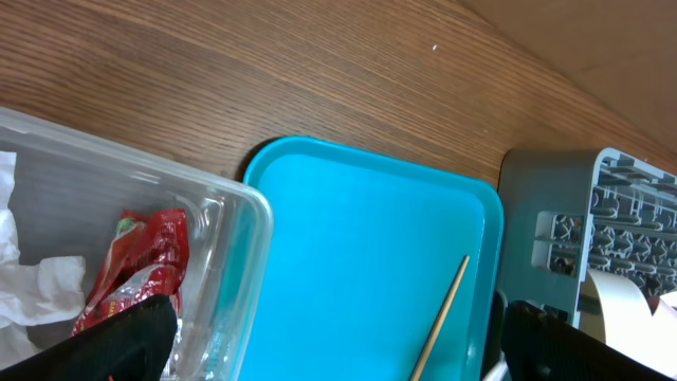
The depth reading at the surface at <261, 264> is 19.0 cm.
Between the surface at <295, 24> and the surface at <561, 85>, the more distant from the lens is the surface at <561, 85>.
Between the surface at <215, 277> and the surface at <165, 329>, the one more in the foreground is the surface at <165, 329>.
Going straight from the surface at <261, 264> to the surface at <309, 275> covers 12.9 cm.
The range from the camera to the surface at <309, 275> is 31.3 cm.
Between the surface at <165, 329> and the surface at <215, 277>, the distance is 18.9 cm.
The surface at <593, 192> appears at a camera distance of 33.5 cm.
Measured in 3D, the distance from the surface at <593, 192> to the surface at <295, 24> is 32.7 cm.
